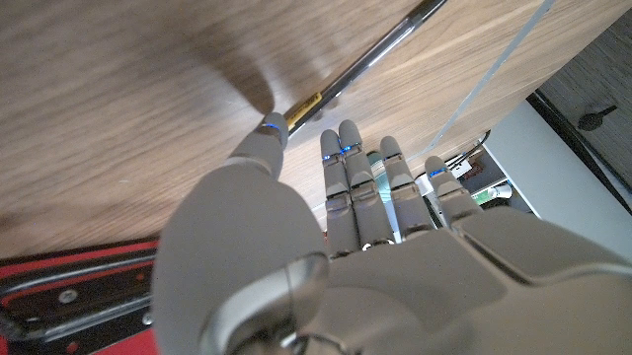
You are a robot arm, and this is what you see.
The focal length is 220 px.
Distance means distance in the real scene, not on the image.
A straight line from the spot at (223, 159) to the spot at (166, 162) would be 3.4 centimeters long.
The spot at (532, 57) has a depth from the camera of 25.8 centimeters.
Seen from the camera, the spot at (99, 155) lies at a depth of 10.9 centimeters.
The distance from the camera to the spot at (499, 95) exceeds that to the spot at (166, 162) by 18.6 centimeters.
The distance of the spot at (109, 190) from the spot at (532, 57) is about 42.4 centimeters.
